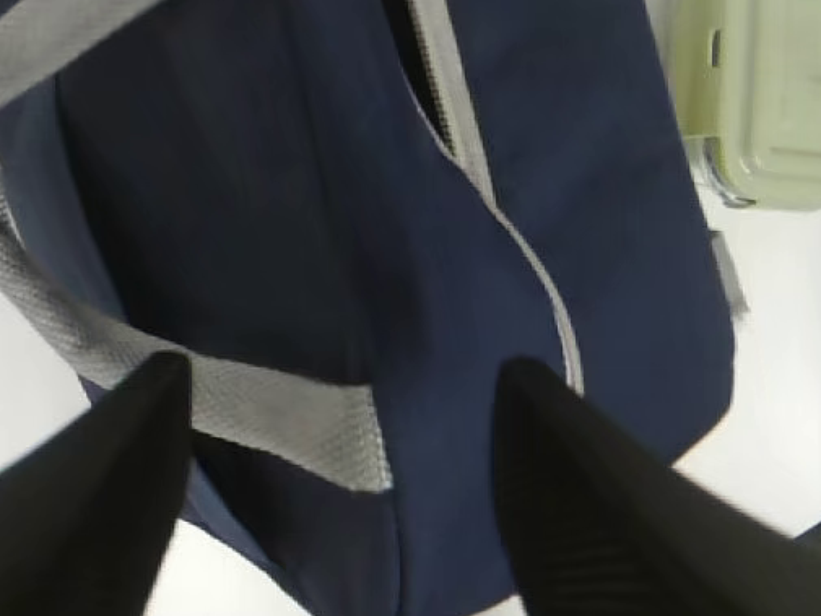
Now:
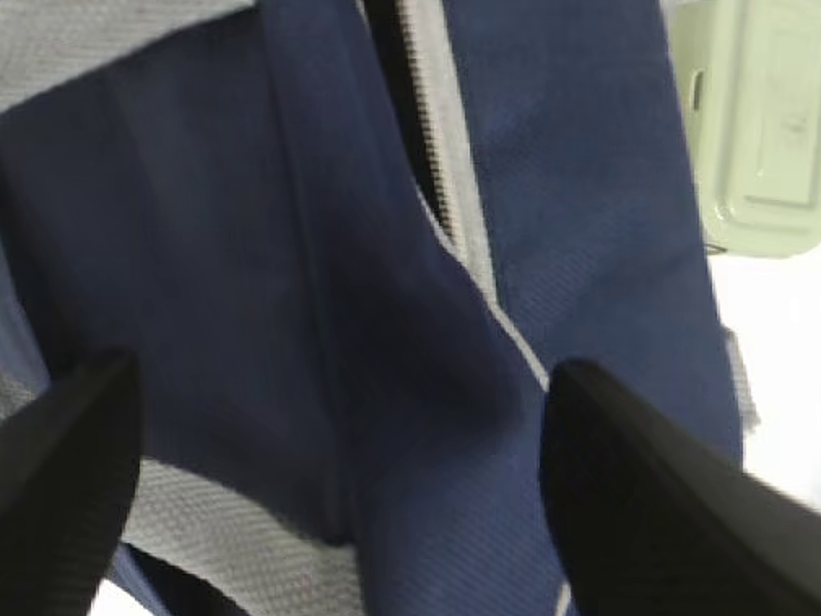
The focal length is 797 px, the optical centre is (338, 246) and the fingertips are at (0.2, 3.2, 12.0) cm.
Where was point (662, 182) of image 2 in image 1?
[641, 95]
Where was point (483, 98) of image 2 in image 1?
[473, 25]
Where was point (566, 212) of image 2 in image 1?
[554, 118]
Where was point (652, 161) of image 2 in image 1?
[631, 78]
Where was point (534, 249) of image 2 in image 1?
[525, 149]
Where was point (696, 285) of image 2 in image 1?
[676, 183]
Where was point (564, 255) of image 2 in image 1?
[554, 156]
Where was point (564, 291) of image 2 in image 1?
[556, 187]
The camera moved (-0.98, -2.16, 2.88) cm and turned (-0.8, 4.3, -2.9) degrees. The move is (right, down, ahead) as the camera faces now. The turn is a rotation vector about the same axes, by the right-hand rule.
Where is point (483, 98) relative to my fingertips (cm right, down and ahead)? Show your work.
Same point in image 1: (473, 25)
Lens distortion: small
With the camera's turn undone = (473, 25) rotated by (0.8, -4.3, 2.9) degrees = (424, 21)
Shift in y = 21 - 98 = -77 px
Pixels from centre = 21 - 246 = -225 px
Depth = (focal length * move down - pixels from centre * move ahead) / shift = (797 * (-2.16) - (-225) * 2.88) / (-77) = (-1721.52 - (-648)) / (-77) = -1073.52 / (-77) = 13.9 cm
Right of the camera = (x - centre x) * depth / focal length = (483 - 338) * 13.9 / 797 = 2.5 cm
Down from the camera = (y - centre y) * depth / focal length = (98 - 246) * 13.9 / 797 = -2.6 cm
From the fingertips = (right, down, depth) - fingertips = (2.5, -2.6, 13.9) - (0.2, 3.2, 12.0) = (2.3, -5.8, 1.9) cm
Between the fingers? no
